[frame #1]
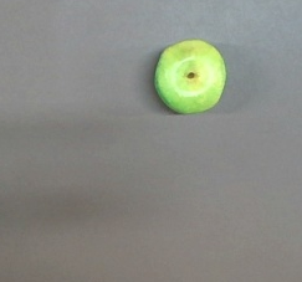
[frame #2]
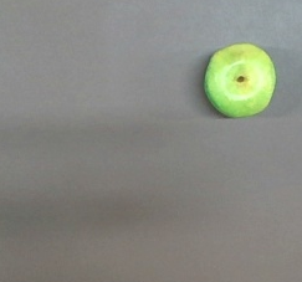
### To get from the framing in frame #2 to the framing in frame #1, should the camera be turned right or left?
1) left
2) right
2) right

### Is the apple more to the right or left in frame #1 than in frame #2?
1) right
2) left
2) left

